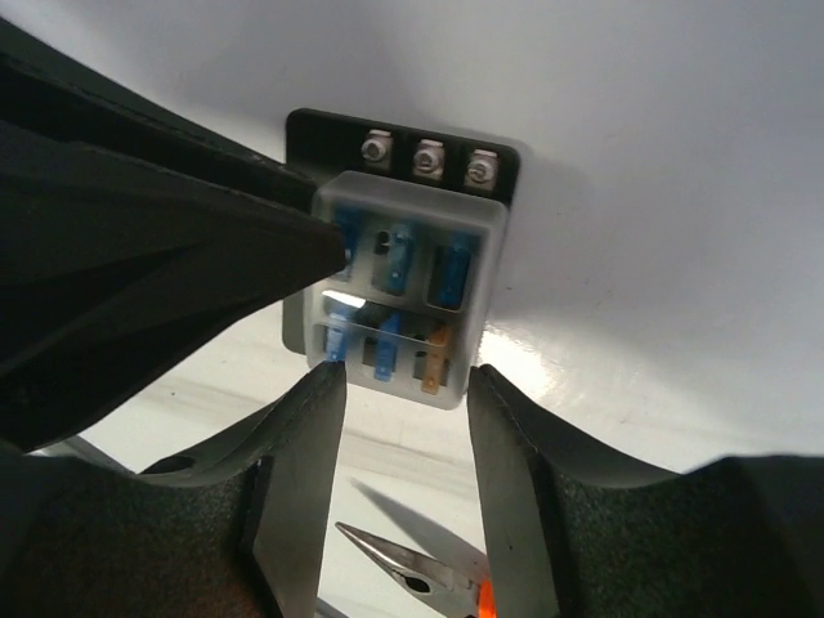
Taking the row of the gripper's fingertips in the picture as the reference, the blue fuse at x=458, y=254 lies above it.
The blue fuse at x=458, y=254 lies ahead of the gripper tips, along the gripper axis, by 0.5 in.
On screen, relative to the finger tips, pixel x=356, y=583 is lower.
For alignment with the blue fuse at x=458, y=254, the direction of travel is right.
